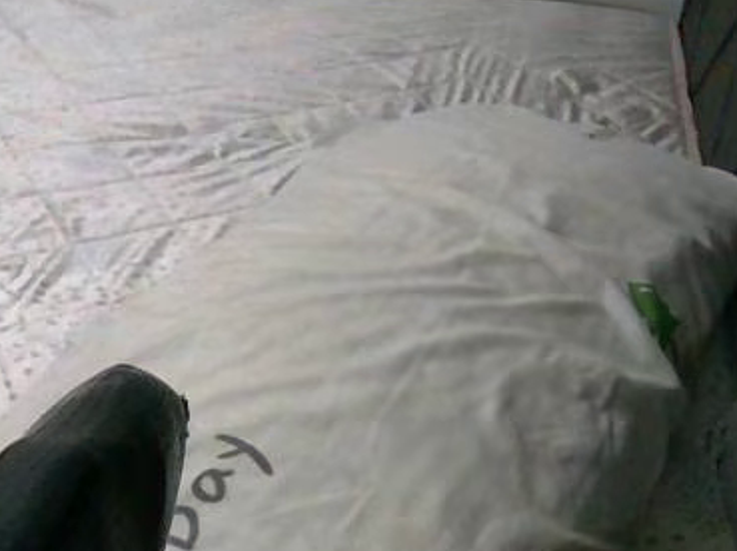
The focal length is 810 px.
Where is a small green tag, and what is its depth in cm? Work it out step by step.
Location: (664, 324)
Edges: (635, 281), (672, 336)
Span in pixels = sqrt((672 - 635)**2 + (336 - 281)**2) = 66 px
Physical span ~ 3.9 cm
Depth = focal length * physical span / span in pixels = 810 * 3.9 / 66 = 47.9 cm
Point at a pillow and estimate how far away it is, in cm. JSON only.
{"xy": [418, 364], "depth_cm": 39.8}
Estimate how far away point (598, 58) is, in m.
1.11
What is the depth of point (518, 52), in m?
1.11
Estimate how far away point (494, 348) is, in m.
0.41
